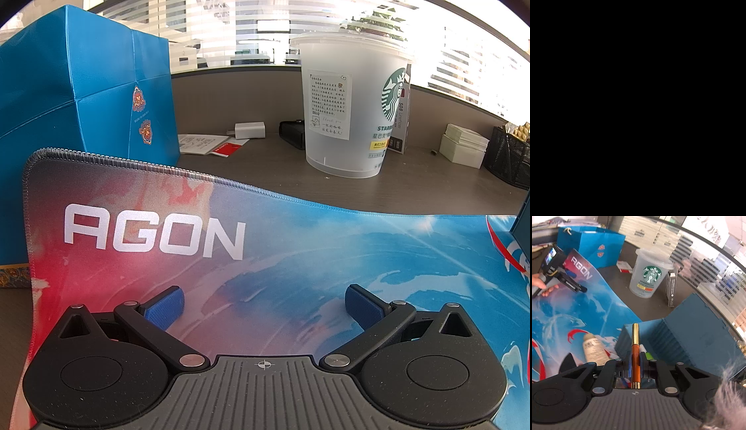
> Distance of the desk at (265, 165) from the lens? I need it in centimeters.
Approx. 32.5 cm.
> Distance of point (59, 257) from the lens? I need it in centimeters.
Approx. 11.5 cm.
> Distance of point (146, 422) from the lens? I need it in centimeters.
Approx. 3.5 cm.
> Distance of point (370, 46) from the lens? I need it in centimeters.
Approx. 18.4 cm.
